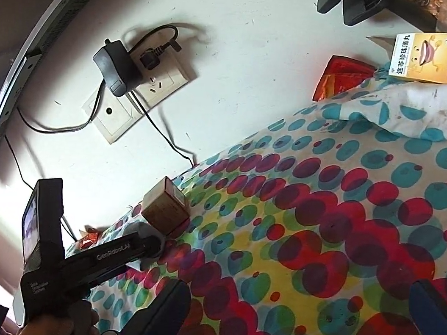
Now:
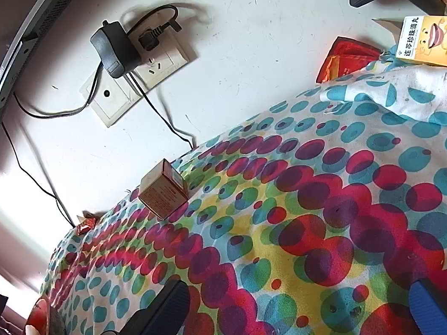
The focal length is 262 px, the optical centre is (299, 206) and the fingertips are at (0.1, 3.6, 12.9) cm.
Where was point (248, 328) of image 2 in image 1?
out of view
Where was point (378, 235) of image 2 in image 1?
[372, 249]
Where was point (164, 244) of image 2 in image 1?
[167, 259]
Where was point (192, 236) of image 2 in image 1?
[194, 251]
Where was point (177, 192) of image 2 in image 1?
[178, 209]
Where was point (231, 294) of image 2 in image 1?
[233, 306]
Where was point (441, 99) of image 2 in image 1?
[432, 115]
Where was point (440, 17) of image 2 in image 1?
[431, 34]
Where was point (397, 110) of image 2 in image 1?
[390, 127]
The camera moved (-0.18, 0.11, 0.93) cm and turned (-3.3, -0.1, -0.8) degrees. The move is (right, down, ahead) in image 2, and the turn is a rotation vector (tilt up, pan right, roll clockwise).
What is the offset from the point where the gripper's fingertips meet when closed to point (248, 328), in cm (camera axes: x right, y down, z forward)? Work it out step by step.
In image 1: out of view, so can't triangulate
Depth ~ 14.1 cm
Right of the camera ~ -3.0 cm
Down from the camera ~ 7.2 cm
From the fingertips = (right, down, depth) - fingertips = (-3.0, 7.2, 14.1) - (0.1, 3.6, 12.9) = (-3.1, 3.6, 1.2) cm
Between the fingers? no
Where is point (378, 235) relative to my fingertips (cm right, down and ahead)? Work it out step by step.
In image 1: (372, 249)
Lens distortion: small
Corrected for the turn = (372, 249) rotated by (3.3, 0.1, 0.8) degrees = (371, 235)
Shift in x = 371 - 378 = -7 px, too small to triangulate
Depth ~ 14.5 cm
Right of the camera ~ 4.6 cm
Down from the camera ~ 1.7 cm
From the fingertips = (right, down, depth) - fingertips = (4.6, 1.7, 14.5) - (0.1, 3.6, 12.9) = (4.5, -1.9, 1.6) cm
Between the fingers? no
